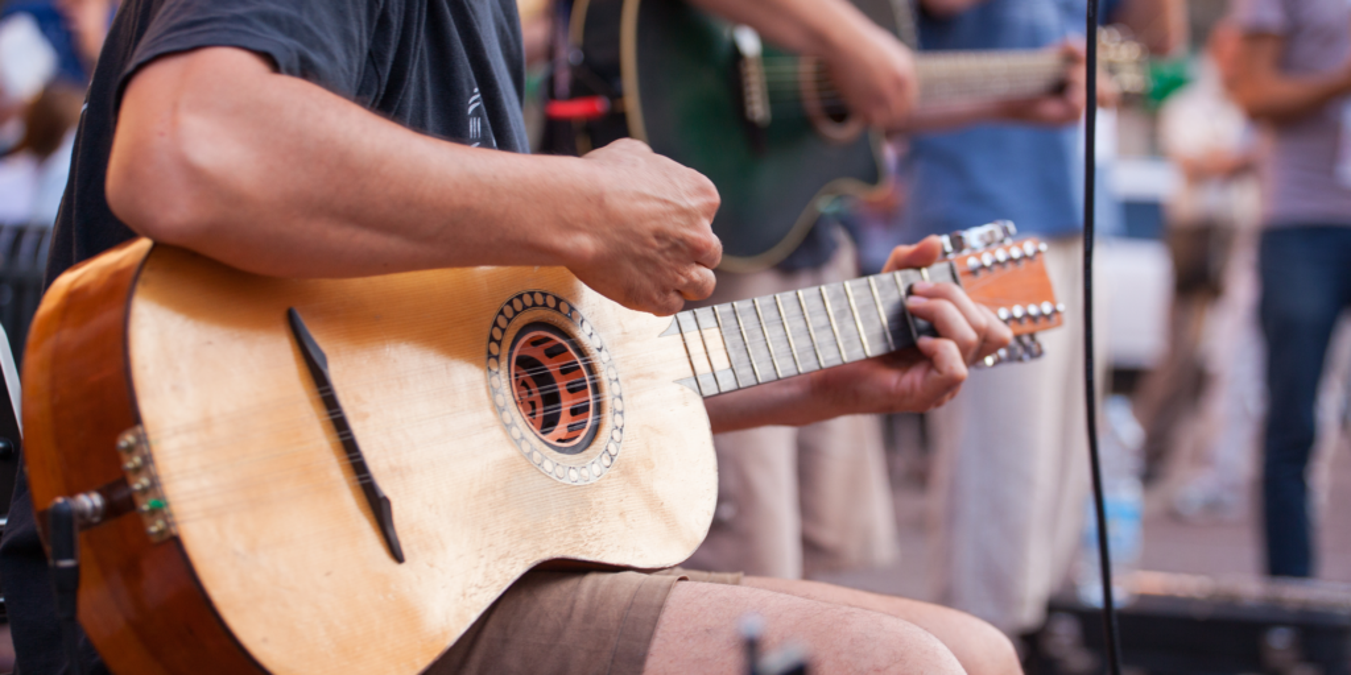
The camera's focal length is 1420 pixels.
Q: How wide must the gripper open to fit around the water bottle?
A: 0.3 feet.
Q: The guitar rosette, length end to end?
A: 0.4 feet.
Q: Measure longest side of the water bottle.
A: 1.1 feet.
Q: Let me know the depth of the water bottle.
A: 7.2 feet.
